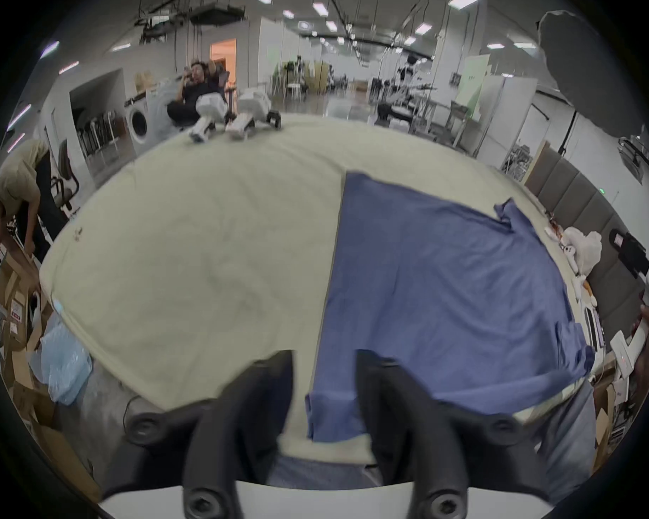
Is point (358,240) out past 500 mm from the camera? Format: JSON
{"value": false}
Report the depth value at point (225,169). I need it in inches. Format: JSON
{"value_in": 14.7}
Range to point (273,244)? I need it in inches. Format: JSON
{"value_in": 9.7}
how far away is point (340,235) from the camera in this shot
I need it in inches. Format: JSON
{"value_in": 10.5}
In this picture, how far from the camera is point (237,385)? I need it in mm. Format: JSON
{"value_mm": 65}
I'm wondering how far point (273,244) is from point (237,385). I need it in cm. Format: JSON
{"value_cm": 19.7}
